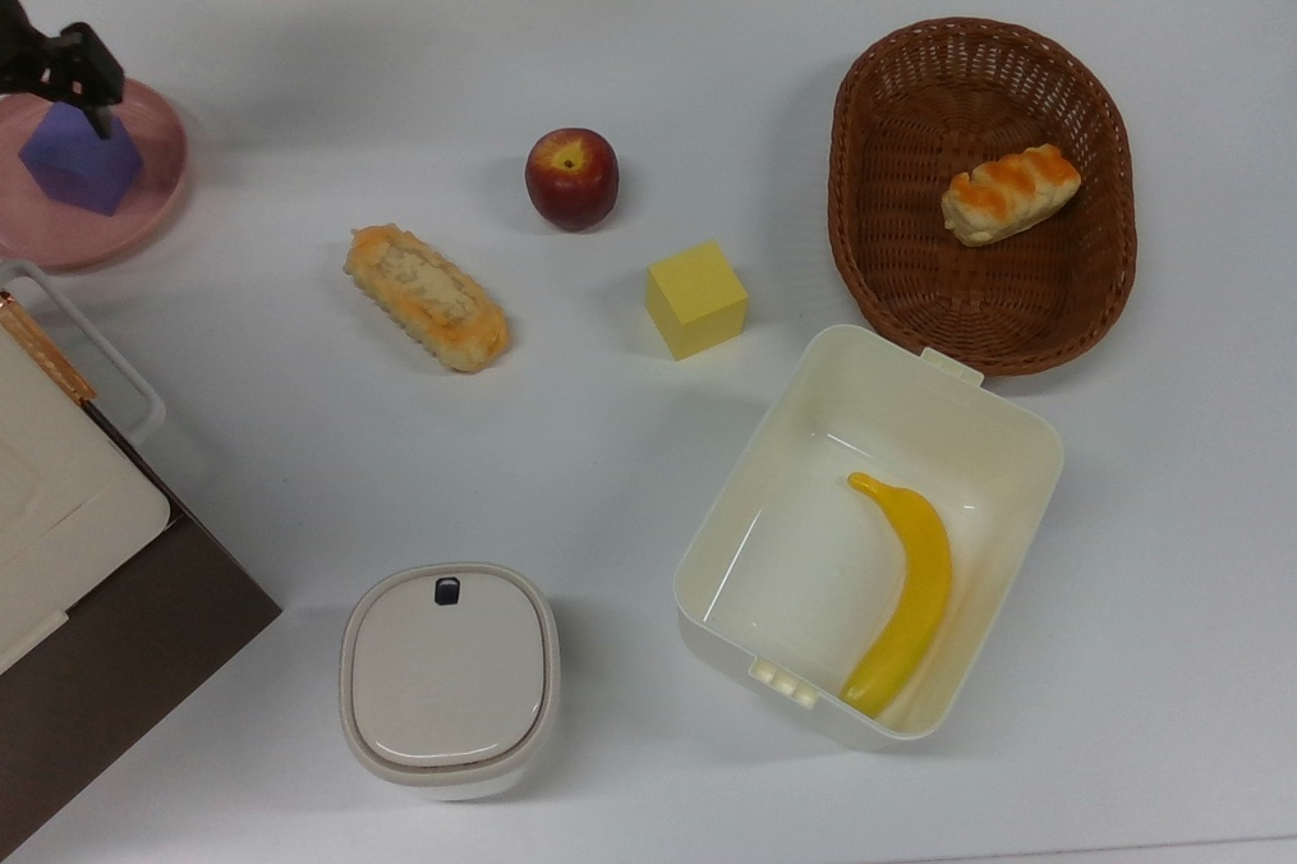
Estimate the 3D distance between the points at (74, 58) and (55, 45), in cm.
1.6
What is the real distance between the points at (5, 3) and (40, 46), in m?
0.05
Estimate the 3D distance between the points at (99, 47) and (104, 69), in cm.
1.5
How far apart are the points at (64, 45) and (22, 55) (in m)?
0.03
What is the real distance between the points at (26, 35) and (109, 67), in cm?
6.6
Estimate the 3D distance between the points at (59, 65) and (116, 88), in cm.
4.1
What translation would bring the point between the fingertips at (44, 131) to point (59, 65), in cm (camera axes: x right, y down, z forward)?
4.0, -3.3, -5.4
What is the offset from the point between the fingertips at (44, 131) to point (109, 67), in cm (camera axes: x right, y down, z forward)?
7.1, -3.4, -4.7
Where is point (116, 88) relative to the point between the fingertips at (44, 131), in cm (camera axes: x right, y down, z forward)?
7.7, -1.8, -4.8
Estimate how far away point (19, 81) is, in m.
0.77
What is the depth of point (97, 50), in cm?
78.6
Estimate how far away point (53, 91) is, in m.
0.79
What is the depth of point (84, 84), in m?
0.82
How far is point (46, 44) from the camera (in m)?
0.77
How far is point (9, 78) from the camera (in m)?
0.77
